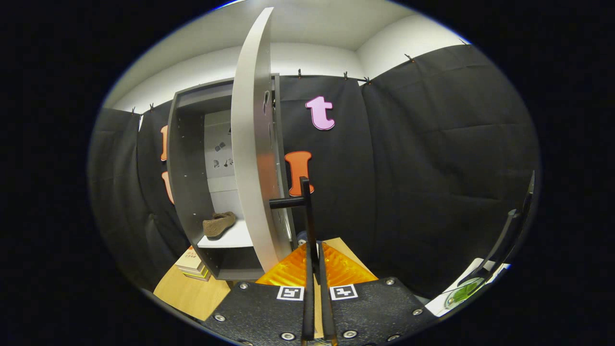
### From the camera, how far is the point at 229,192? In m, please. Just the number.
0.666

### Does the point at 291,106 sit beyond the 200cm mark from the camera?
no

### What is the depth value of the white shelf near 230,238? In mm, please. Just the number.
462

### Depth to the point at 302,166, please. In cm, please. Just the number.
89.7

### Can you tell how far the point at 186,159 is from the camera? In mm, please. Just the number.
429

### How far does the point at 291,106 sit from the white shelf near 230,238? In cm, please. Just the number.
88.4

